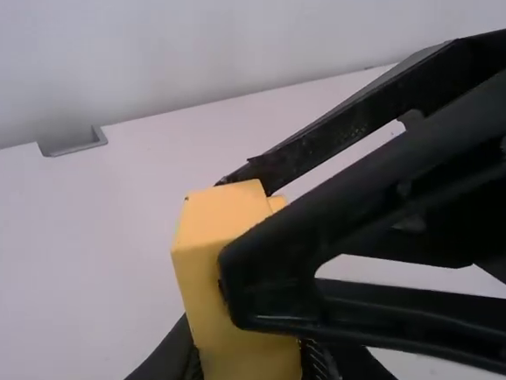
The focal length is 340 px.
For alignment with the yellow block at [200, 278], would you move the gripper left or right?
Should be left.

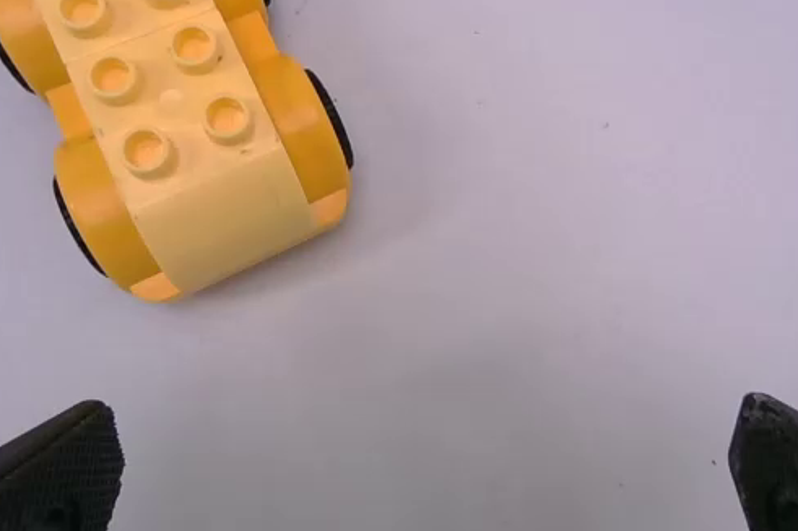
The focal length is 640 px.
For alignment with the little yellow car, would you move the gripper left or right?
Should be left.

